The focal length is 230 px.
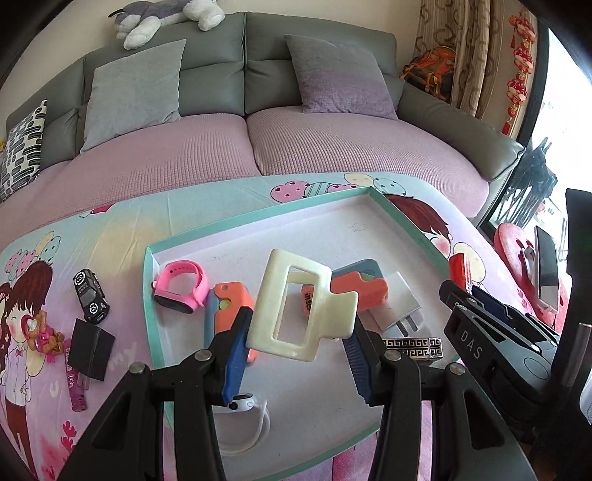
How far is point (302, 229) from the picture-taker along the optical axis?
0.869 feet

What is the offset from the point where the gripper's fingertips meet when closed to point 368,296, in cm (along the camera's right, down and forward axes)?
(5.7, -0.3, 3.5)

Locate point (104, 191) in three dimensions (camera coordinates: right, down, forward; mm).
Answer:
(-383, -127, 326)

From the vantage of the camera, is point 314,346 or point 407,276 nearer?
point 314,346

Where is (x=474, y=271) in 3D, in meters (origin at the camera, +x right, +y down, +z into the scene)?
(0.239, 0.021, 0.232)

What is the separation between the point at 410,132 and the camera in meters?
0.64

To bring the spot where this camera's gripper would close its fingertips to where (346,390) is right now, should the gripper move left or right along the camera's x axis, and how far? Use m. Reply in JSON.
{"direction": "right", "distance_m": 0.041}

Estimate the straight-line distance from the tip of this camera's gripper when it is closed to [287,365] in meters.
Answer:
0.06

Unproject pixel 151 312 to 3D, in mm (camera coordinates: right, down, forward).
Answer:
(-123, 49, 162)

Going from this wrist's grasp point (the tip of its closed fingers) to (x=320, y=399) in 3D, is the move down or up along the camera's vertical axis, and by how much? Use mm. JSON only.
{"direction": "down", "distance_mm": 76}

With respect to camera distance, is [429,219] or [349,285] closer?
[349,285]

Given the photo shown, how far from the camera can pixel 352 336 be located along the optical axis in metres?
0.10

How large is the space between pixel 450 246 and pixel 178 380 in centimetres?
32.6

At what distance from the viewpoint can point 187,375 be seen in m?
0.06

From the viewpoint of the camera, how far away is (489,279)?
22.4cm

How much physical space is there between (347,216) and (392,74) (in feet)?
3.59

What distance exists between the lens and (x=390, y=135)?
1.836ft

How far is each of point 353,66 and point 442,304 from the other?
0.87 m

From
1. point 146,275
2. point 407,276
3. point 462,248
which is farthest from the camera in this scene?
point 462,248

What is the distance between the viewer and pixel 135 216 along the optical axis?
267 millimetres

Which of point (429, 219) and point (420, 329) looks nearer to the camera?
point (420, 329)

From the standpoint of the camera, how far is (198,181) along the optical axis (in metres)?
0.36

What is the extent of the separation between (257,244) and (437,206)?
29.9 cm

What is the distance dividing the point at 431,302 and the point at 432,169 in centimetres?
45.6

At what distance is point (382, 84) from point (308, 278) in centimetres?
95.7

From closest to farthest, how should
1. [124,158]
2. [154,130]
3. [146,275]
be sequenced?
[146,275] < [124,158] < [154,130]

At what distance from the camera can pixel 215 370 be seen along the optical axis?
71 millimetres
